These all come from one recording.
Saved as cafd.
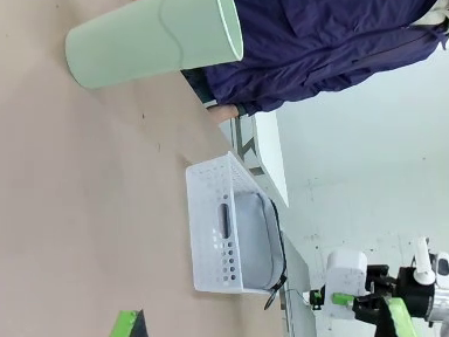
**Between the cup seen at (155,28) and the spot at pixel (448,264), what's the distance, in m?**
approximately 0.627 m

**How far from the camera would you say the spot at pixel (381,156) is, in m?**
approximately 3.533 m

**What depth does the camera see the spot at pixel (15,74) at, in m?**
approximately 0.310 m

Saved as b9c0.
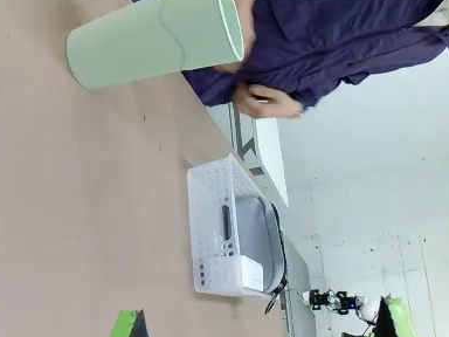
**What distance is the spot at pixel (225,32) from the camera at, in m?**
approximately 0.346 m

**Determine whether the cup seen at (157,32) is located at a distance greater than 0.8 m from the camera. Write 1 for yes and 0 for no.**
0

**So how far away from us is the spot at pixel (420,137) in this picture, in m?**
approximately 3.291 m

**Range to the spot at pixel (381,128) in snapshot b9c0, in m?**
approximately 3.242 m

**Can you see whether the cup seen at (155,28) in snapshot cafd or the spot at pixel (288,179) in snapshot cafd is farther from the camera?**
the spot at pixel (288,179) in snapshot cafd

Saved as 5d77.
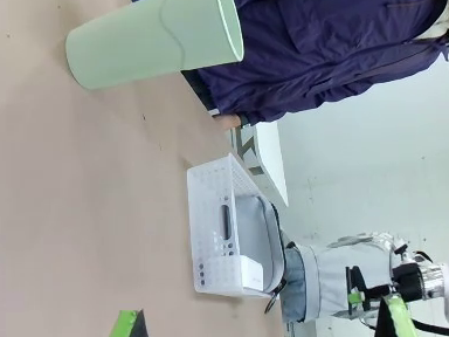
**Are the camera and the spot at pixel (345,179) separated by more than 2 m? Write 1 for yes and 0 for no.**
1

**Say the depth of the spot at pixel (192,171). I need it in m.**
approximately 0.658 m

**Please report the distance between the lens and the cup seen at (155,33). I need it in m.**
approximately 0.358 m

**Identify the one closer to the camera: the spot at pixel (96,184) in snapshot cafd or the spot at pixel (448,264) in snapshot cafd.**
the spot at pixel (96,184) in snapshot cafd

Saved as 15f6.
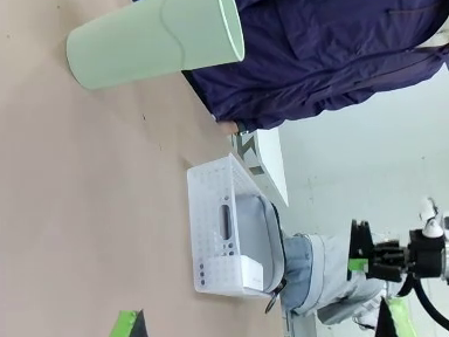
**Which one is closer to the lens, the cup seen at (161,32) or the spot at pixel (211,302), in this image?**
the cup seen at (161,32)

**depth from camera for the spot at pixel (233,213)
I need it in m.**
approximately 0.605 m

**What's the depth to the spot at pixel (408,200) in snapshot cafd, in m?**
approximately 3.439 m

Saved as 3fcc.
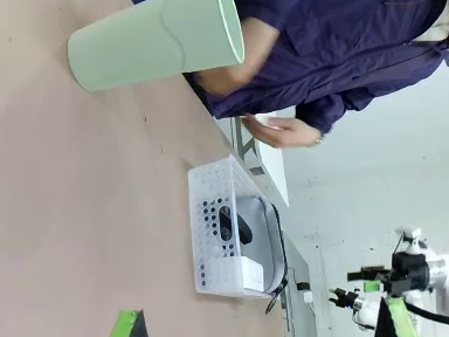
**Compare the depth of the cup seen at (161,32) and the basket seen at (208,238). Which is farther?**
the basket

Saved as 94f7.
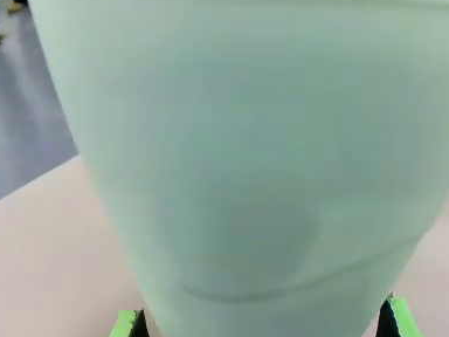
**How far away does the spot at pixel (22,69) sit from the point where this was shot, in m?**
approximately 2.203 m

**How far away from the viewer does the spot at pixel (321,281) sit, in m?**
approximately 0.070 m

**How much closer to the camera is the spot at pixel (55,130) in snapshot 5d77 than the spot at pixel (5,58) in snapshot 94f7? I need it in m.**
1.986 m

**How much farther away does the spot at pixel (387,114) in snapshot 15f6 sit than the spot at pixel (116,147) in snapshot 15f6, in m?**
approximately 2.660 m

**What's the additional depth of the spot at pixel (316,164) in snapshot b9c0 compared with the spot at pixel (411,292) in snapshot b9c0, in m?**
approximately 0.581 m

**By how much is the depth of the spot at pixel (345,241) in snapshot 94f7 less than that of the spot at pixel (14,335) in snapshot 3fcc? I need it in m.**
0.194 m

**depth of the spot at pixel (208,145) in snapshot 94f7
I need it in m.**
approximately 0.052 m

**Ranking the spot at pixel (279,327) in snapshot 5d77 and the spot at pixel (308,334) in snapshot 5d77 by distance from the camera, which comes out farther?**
the spot at pixel (308,334) in snapshot 5d77

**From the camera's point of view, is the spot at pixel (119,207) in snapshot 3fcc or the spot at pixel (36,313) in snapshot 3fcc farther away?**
the spot at pixel (119,207) in snapshot 3fcc

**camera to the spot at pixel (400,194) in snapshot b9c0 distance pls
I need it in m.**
approximately 3.491 m

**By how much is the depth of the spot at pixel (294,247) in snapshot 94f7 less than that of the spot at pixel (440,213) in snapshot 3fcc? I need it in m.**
3.219 m

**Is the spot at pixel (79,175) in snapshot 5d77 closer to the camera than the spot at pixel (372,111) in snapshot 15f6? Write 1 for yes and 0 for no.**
1

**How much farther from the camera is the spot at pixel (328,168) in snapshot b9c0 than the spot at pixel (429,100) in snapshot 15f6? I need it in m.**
0.774 m

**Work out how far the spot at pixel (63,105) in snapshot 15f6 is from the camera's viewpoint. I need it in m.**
approximately 0.371 m

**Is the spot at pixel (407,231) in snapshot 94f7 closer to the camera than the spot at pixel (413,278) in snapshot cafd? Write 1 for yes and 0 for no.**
1

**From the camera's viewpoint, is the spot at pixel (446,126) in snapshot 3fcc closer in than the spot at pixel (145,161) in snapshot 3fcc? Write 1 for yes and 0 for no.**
0

